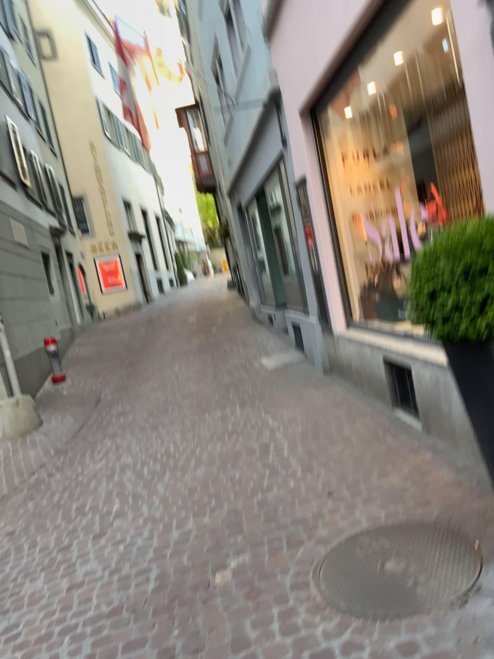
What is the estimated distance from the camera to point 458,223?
1.84 meters

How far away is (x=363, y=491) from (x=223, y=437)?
1.83 m

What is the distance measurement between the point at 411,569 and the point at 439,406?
1.21m

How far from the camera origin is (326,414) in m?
4.60

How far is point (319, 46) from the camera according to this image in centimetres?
406

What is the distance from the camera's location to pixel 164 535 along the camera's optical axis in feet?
10.6

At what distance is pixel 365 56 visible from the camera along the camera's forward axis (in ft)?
12.7

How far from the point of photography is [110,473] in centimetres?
466

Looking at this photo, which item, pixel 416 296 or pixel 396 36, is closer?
pixel 416 296

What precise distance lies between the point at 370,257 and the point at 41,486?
3.51 metres

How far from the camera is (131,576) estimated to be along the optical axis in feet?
9.35

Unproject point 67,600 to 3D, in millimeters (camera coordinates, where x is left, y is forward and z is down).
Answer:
(914, 2814, 1418)

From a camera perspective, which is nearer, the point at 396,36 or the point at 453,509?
the point at 453,509

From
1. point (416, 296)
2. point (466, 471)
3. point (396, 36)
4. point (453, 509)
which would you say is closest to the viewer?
point (416, 296)

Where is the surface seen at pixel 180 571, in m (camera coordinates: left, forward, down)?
(0.33, 2.76, 1.25)

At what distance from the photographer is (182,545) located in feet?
9.92

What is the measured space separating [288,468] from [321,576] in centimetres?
130

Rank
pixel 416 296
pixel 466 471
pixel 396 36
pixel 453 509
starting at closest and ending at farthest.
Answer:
1. pixel 416 296
2. pixel 453 509
3. pixel 466 471
4. pixel 396 36

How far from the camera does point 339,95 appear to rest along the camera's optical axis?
453 cm

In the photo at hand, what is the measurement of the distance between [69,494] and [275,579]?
2.56 metres

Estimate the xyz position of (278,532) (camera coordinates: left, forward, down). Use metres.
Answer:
(-0.17, 2.89, 1.11)

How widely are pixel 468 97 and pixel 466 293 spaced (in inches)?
41.2
